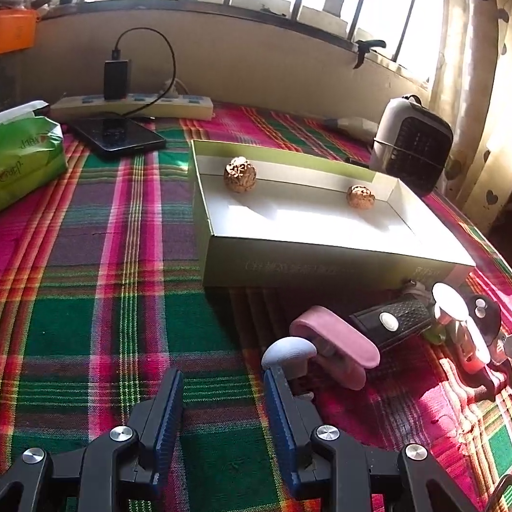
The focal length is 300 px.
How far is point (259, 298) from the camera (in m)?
0.173
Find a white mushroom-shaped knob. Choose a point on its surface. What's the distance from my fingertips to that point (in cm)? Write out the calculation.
Where the fingertips would meet: pixel (222, 377), depth ≈ 13.1 cm
White mushroom-shaped knob: pixel (291, 352), depth ≈ 12.6 cm
Forward = object depth − fingertip depth = 12.6 − 13.1 = -0.5 cm
Right of the fingertips ≈ 3.0 cm
Down from the fingertips ≈ -1.2 cm
Straight-line distance = √(forward² + right² + down²) = √((-0.5)² + 3.0² + (-1.2)²) = 3.3 cm
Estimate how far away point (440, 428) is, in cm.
13.2
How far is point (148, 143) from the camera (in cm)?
28.2
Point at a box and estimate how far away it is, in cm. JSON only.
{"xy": [305, 216], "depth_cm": 24.3}
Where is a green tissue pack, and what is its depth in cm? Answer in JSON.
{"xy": [22, 142], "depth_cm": 18.9}
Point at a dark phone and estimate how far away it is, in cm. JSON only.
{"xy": [114, 137], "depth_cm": 28.3}
